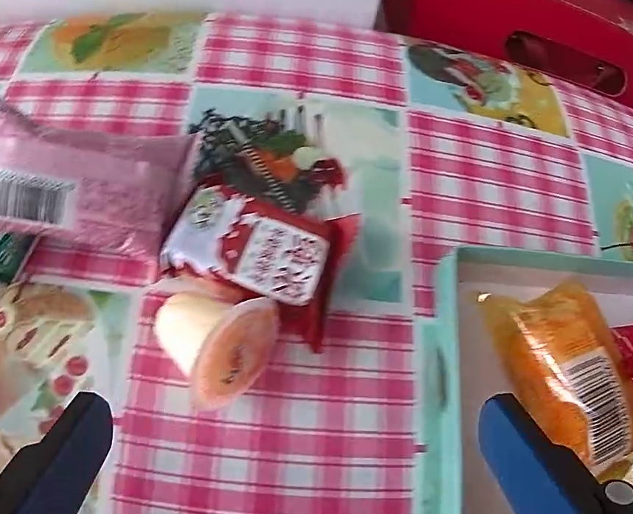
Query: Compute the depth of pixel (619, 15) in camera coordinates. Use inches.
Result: ~13.7 inches
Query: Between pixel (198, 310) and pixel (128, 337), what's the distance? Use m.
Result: ~0.047 meters
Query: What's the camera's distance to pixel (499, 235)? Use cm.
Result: ~23.6 centimeters
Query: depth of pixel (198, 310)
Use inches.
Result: ~6.4 inches
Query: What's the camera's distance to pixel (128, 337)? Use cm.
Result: ~18.4 centimeters
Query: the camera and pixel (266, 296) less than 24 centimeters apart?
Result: yes
